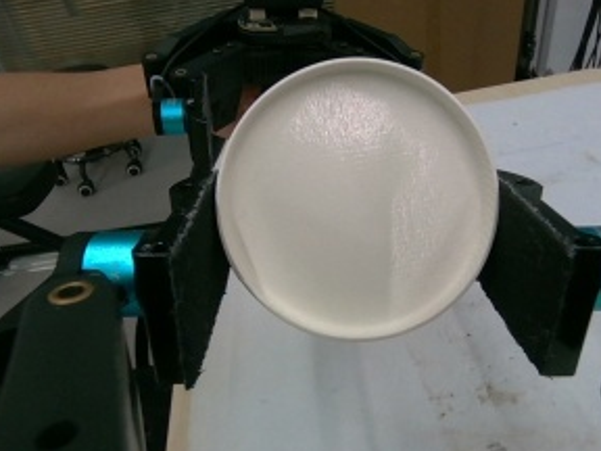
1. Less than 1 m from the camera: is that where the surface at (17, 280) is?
nope
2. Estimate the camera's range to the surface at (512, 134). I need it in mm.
It's roughly 489 mm from the lens.
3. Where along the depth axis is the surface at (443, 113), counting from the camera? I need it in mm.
96 mm from the camera.
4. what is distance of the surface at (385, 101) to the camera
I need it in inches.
3.9 in from the camera.
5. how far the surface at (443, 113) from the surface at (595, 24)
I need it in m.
Close to 1.335 m.
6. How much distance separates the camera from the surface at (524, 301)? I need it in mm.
I'd say 86 mm.
